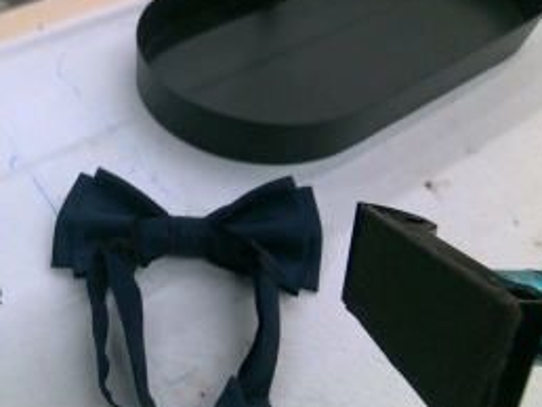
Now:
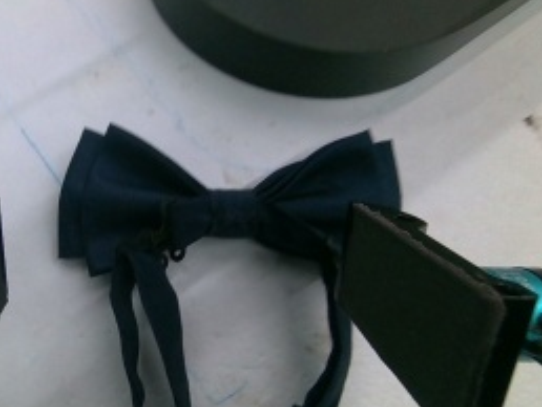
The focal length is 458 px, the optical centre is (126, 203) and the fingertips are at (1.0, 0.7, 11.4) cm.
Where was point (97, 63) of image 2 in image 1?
[95, 137]
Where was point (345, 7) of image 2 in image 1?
[281, 101]
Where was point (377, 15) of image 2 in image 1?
[303, 106]
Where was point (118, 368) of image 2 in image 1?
[91, 350]
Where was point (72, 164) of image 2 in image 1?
[68, 197]
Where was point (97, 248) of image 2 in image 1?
[81, 255]
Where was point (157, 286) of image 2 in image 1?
[125, 282]
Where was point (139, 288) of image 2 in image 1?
[112, 286]
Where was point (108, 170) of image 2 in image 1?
[95, 201]
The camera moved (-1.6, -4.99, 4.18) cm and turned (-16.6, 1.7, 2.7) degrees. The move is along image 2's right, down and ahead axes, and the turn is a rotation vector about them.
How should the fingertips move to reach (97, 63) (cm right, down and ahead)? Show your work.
Same point in image 1: (95, 137)
Lens distortion: small
Corrected for the turn = (95, 137) rotated by (16.6, -1.7, -2.7) degrees = (71, -7)
Disparity in y = -7 − 63 = -70 px
Pixels from centre = -7 − 203 = -210 px
Depth = (focal length × move down − pixels from centre × move ahead) / disparity = (458 × (-4.99) − (-210) × 4.18) / (-70) = (-2285.42 − (-877.8)) / (-70) = -1407.62 / (-70) = 20.1 cm
Right of the camera = (x − centre x) × depth / focal length = (97 − 126) × 20.1 / 458 = -1.3 cm
Down from the camera = (y − centre y) × depth / focal length = (63 − 203) × 20.1 / 458 = -6.1 cm
From the fingertips = (right, down, depth) − fingertips = (-1.3, -6.1, 20.1) − (1.0, 0.7, 11.4) = (-2.3, -6.8, 8.7) cm
Between the fingers? no
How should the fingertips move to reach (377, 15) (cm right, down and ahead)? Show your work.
Same point in image 1: (303, 106)
Lens distortion: small
Corrected for the turn = (303, 106) rotated by (16.6, -1.7, -2.7) degrees = (298, -53)
Disparity in x = 298 − 377 = -79 px
Pixels from centre = 298 − 126 = 172 px
Depth = (focal length × move right − pixels from centre × move ahead) / disparity = (458 × (-1.6) − 172 × 4.18) / (-79) = (-732.8 − 718.96) / (-79) = -1451.76 / (-79) = 18.4 cm
Right of the camera ≈ 10.2 cm
Down from the camera ≈ -7.7 cm
From the fingertips = (right, down, depth) − fingertips = (10.2, -7.7, 18.4) − (1.0, 0.7, 11.4) = (9.2, -8.4, 7.0) cm
Between the fingers? no
